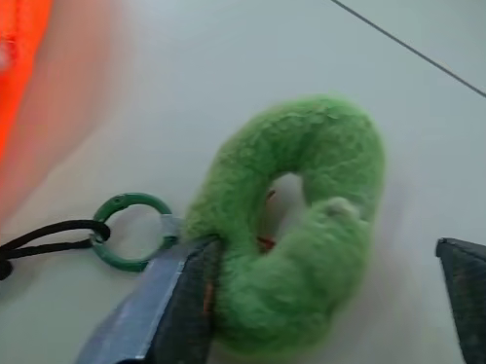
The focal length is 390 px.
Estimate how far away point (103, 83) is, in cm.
14.0
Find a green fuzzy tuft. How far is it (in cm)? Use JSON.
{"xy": [280, 296], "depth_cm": 8.6}
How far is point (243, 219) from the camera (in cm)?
10.2
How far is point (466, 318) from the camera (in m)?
0.085
